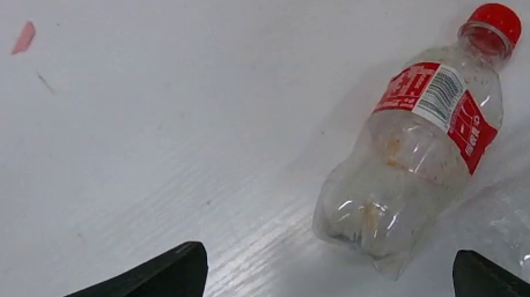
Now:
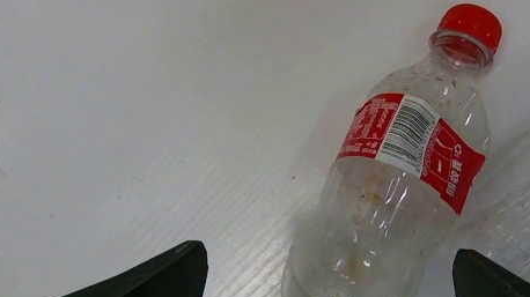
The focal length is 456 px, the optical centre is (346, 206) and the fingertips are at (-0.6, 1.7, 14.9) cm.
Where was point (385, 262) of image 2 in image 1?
[409, 202]
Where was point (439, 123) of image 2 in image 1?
[465, 93]
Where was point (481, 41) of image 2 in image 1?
[505, 34]
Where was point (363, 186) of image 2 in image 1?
[396, 135]
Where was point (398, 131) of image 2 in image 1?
[433, 91]
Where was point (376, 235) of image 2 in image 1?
[404, 176]
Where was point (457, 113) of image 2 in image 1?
[480, 89]
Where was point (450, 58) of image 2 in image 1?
[475, 48]
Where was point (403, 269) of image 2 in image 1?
[422, 210]
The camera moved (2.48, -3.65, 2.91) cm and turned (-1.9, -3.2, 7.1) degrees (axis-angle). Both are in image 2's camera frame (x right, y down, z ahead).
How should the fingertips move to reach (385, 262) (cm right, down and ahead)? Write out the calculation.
Match in image 1: (409, 202)
Lens distortion: small
Corrected for the turn = (409, 202) rotated by (1.9, 3.2, -7.1) degrees = (433, 177)
Disparity in y = 177 − 262 = -85 px
Pixels from centre = 177 − 206 = -29 px
Depth = (focal length × move down − pixels from centre × move ahead) / disparity = (456 × (-3.65) − (-29) × 2.91) / (-85) = (-1664.4 − (-84.39)) / (-85) = -1580.01 / (-85) = 18.6 cm
Right of the camera = (x − centre x) × depth / focal length = (385 − 346) × 18.6 / 456 = 1.6 cm
Down from the camera = (y − centre y) × depth / focal length = (262 − 206) × 18.6 / 456 = 2.3 cm
From the fingertips = (right, down, depth) − fingertips = (1.6, 2.3, 18.6) − (-0.6, 1.7, 14.9) = (2.2, 0.6, 3.7) cm
Between the fingers? no
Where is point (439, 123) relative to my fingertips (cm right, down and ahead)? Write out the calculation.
Match in image 1: (465, 93)
Lens distortion: small
Corrected for the turn = (465, 93) rotated by (1.9, 3.2, -7.1) degrees = (478, 59)
Disparity in y = 59 − 123 = -64 px
Pixels from centre = 59 − 206 = -147 px
Depth = (focal length × move down − pixels from centre × move ahead) / disparity = (456 × (-3.65) − (-147) × 2.91) / (-64) = (-1664.4 − (-427.77)) / (-64) = -1236.63 / (-64) = 19.3 cm
Right of the camera = (x − centre x) × depth / focal length = (439 − 346) × 19.3 / 456 = 3.9 cm
Down from the camera = (y − centre y) × depth / focal length = (123 − 206) × 19.3 / 456 = -3.5 cm
From the fingertips = (right, down, depth) − fingertips = (3.9, -3.5, 19.3) − (-0.6, 1.7, 14.9) = (4.5, -5.2, 4.4) cm
Between the fingers? no
